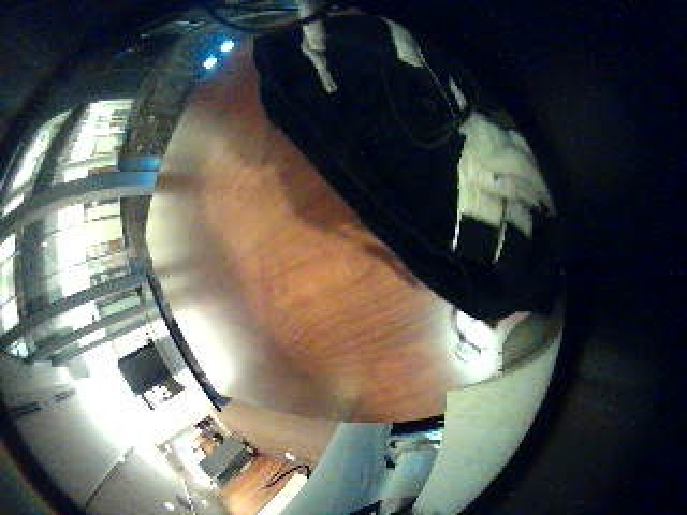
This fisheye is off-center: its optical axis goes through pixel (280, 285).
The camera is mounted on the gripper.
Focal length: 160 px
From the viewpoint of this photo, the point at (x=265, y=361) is 23 cm away.
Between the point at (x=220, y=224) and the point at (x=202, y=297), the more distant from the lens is the point at (x=202, y=297).
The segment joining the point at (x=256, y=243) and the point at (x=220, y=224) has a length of 7 cm.
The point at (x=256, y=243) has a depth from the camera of 17 cm.
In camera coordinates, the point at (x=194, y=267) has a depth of 27 cm.
